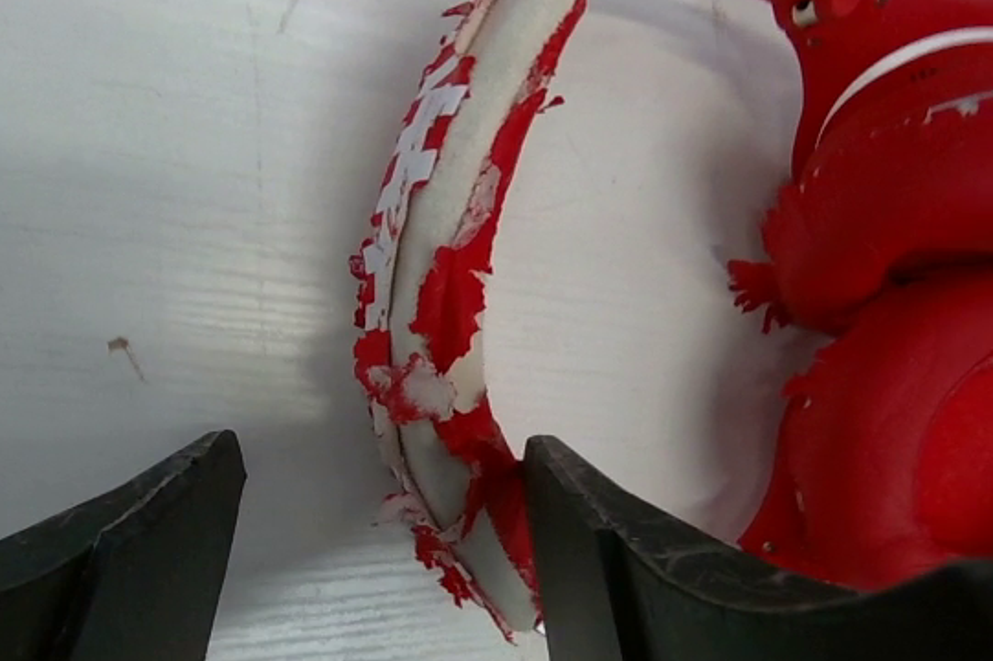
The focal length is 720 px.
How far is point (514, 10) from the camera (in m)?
0.125
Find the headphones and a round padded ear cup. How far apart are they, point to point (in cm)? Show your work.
Headphones: pixel (885, 228), depth: about 15.5 cm
Round padded ear cup: pixel (898, 195), depth: about 15.1 cm
Offset across the image: about 0.6 cm
Depth offset = 15.5 - 15.1 = 0.4 cm
Distance = sqrt(offset across the image^2 + depth offset^2) = sqrt(0.6^2 + 0.4^2) = 0.7 cm
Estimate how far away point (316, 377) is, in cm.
15.9
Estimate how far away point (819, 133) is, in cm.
17.7
